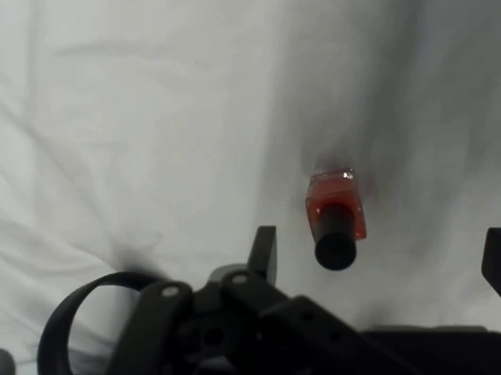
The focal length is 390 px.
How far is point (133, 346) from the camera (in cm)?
8.7
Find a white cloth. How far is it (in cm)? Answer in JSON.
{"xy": [163, 104], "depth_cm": 22.5}
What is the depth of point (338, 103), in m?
0.219
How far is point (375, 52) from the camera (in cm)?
21.0
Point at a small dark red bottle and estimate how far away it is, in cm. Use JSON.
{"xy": [333, 198], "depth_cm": 19.0}
